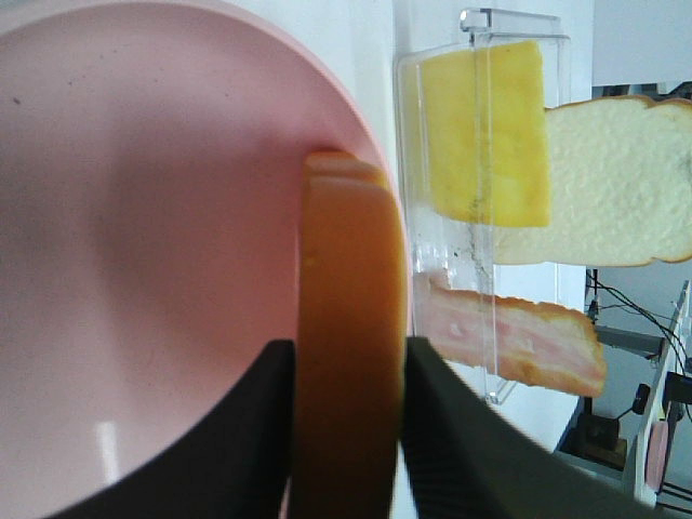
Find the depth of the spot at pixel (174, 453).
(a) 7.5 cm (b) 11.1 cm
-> a
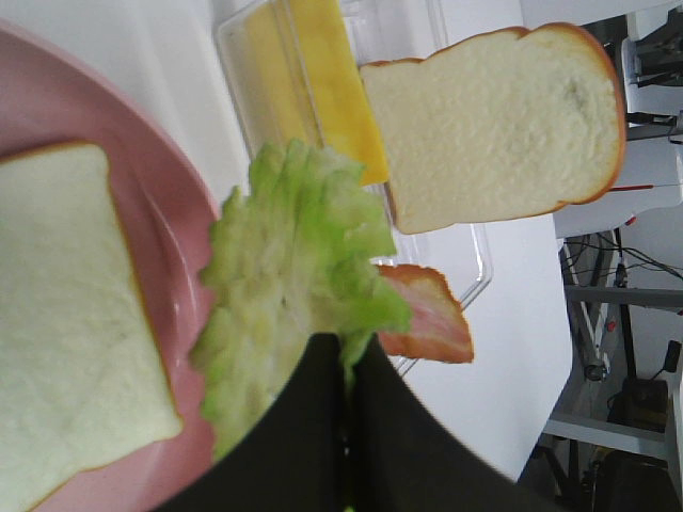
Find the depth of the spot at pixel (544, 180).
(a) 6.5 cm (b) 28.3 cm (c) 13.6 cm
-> b
